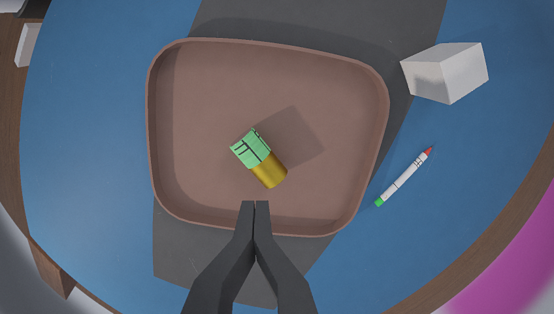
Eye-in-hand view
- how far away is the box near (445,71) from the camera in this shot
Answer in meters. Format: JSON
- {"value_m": 0.114}
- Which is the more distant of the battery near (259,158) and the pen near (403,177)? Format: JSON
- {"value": "pen"}
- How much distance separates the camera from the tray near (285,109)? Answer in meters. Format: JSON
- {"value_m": 0.182}
